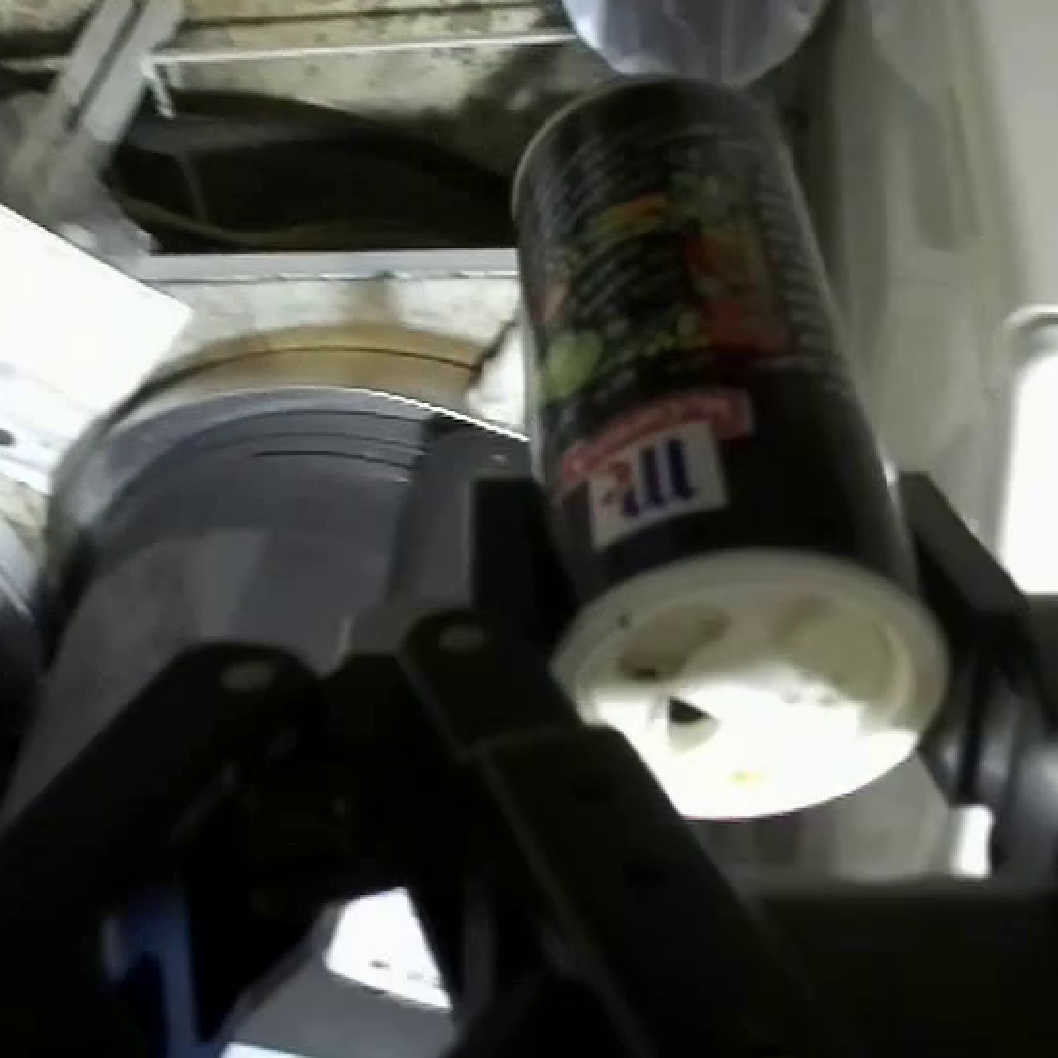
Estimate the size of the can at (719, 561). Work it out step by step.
Physical size ≈ 9.3 cm
Endpoints: (574, 103), (798, 808)
Size in pixels = √((798 − 574)² + (808 − 103)²) = 740 px
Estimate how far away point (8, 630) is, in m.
1.264
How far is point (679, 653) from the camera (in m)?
0.140
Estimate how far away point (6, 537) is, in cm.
121.1
